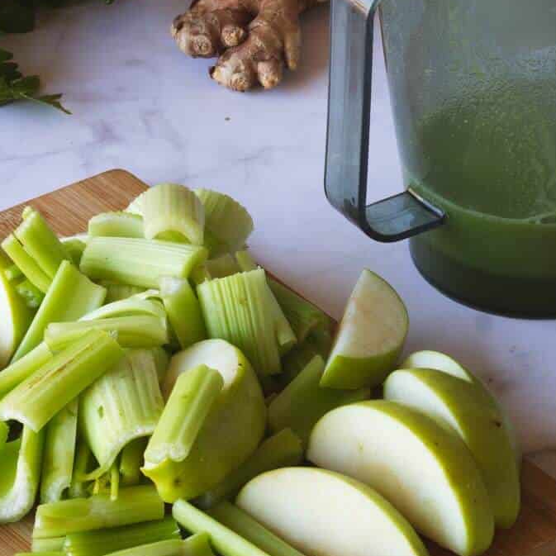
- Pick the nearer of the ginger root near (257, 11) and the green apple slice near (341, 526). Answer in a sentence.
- The green apple slice is in front.
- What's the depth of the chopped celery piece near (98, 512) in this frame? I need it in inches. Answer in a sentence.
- I'd estimate 33.3in.
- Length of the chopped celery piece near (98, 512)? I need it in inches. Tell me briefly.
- Estimated 1.7in.
